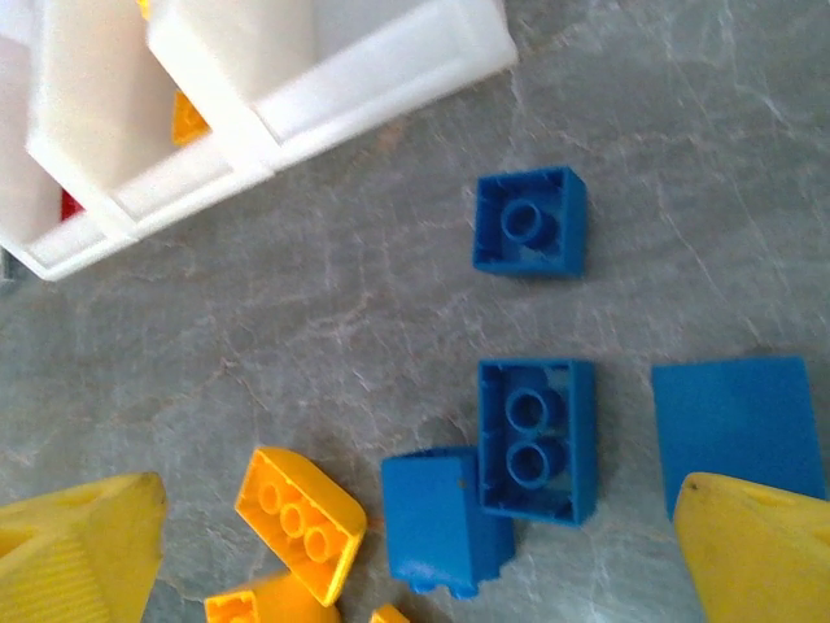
Lining up with the yellow-orange brick at (298, 519) — what's the left/right and up/down move for the gripper in m? -> 0.051 to the left, 0.101 down
What's the forward offset of the yellow-orange brick at (298, 519) from the fingertips along the tool axis in m? -> 0.083
